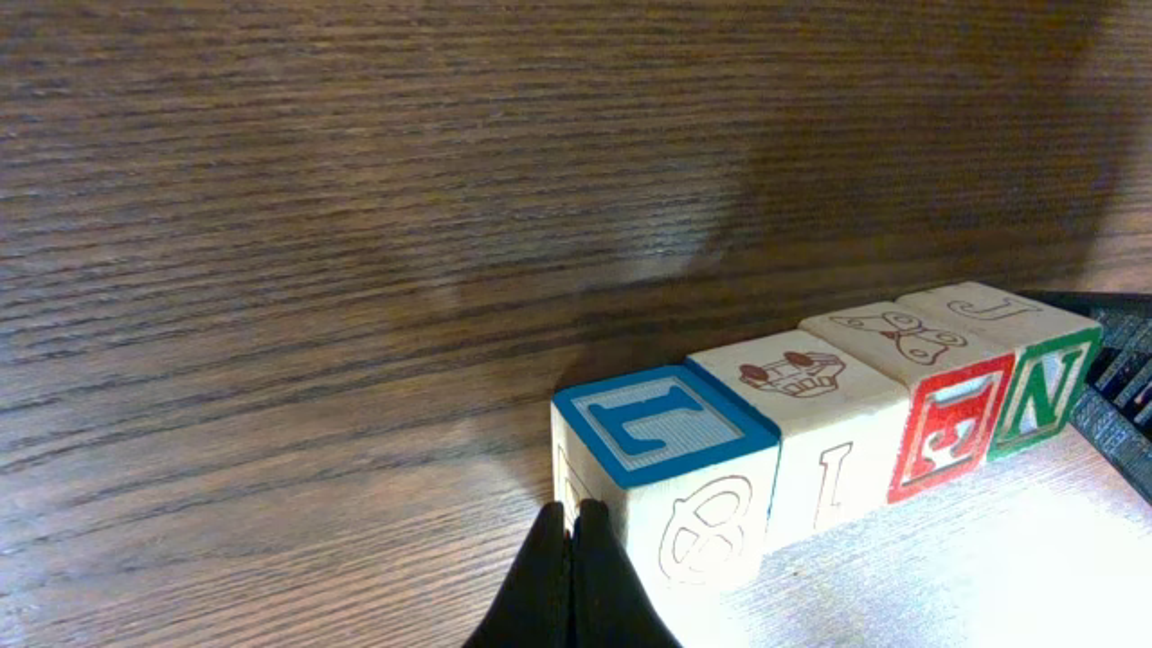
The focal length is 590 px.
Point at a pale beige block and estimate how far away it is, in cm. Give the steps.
Pixel: (825, 396)
Edge pixels: (781, 335), (856, 517)
Span in pixels = √((856 − 781)² + (517 − 335)²) = 197 px
True span ≈ 3.8 cm
Distance from the camera = focal length × true span ÷ span in pixels = 590 × 3.8 ÷ 197 = 11.4 cm
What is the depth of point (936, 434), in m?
0.115
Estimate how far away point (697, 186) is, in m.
0.108
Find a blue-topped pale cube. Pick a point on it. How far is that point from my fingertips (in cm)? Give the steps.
Where the fingertips would meet: pixel (572, 532), depth ≈ 9.5 cm
Blue-topped pale cube: pixel (661, 450), depth ≈ 9.4 cm
Forward = object depth − fingertip depth = 9.4 − 9.5 = -0.1 cm
Right of the fingertips ≈ 1.4 cm
Down from the fingertips ≈ -1.3 cm
Straight-line distance = √(forward² + right² + down²) = √((-0.1)² + 1.4² + (-1.3)²) = 1.9 cm
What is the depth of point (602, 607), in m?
0.062
